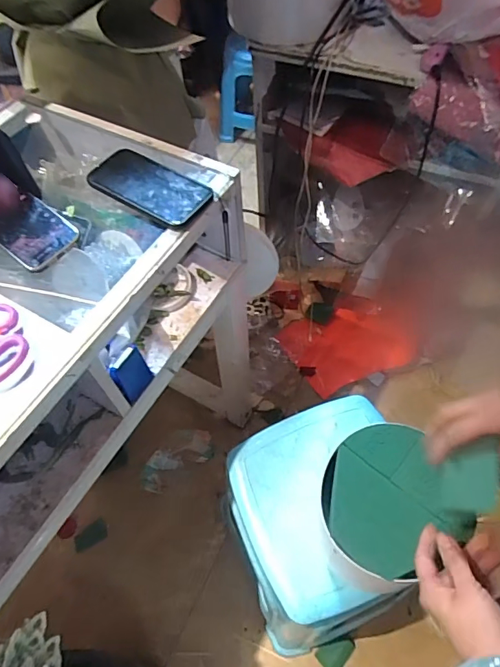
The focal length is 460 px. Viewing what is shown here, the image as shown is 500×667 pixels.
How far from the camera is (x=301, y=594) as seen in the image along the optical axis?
0.625m

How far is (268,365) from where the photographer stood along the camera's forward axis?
4.231ft

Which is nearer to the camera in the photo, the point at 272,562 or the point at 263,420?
the point at 272,562

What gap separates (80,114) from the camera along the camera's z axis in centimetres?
67.0

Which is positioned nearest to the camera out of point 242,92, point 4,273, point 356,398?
point 4,273

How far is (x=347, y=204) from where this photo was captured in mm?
1006

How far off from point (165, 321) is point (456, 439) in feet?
1.373

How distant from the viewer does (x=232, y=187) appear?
588 millimetres

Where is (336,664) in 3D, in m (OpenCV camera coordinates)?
(0.175, 0.666, 0.933)

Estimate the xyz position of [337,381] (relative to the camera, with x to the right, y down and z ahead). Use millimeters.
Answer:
(241, 131, 1261)

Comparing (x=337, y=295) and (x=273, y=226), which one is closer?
(x=273, y=226)

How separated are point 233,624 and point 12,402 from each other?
2.611ft

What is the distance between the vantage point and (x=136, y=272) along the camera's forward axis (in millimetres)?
515

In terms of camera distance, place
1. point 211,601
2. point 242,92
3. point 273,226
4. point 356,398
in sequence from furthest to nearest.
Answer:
point 242,92
point 273,226
point 211,601
point 356,398

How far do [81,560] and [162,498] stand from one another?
21.2 centimetres

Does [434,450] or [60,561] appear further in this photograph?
[60,561]

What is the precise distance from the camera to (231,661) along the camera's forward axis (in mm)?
941

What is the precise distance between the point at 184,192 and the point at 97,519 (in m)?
0.846

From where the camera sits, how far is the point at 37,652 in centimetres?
66.3

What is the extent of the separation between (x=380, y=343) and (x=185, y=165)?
84.2 centimetres

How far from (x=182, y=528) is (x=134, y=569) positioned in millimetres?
133

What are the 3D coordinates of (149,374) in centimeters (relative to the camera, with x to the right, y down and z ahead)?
(-13.5, 5.5, 61.7)

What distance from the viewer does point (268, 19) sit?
103.2 cm
